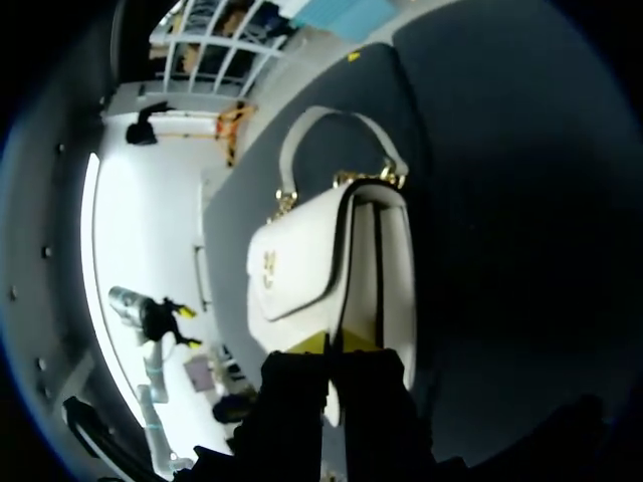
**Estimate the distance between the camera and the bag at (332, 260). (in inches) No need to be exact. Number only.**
4

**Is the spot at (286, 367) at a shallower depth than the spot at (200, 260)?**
yep

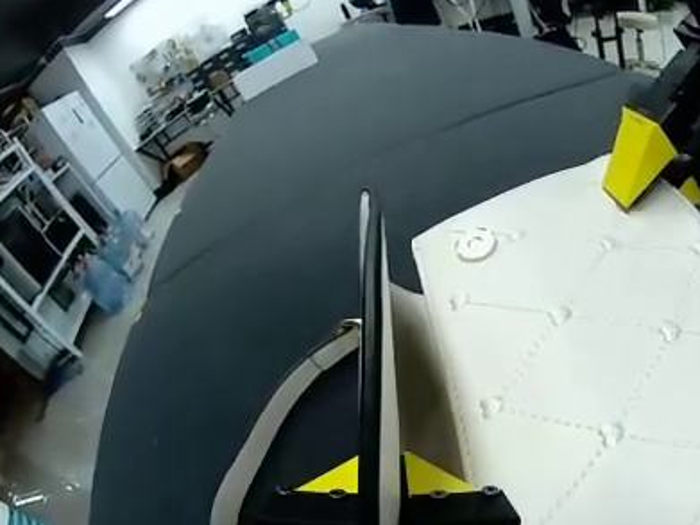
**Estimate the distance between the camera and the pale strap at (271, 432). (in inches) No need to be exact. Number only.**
8

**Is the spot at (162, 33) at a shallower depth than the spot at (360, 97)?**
nope

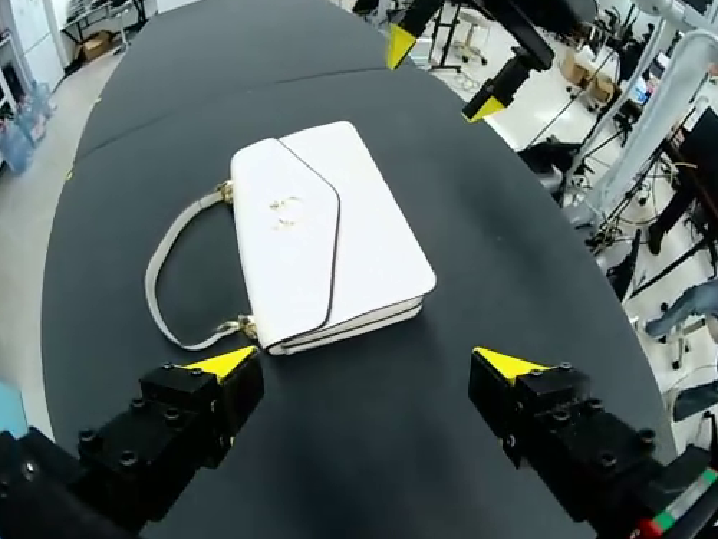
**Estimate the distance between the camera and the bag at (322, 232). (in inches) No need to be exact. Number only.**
9

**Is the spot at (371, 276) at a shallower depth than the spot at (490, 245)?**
yep

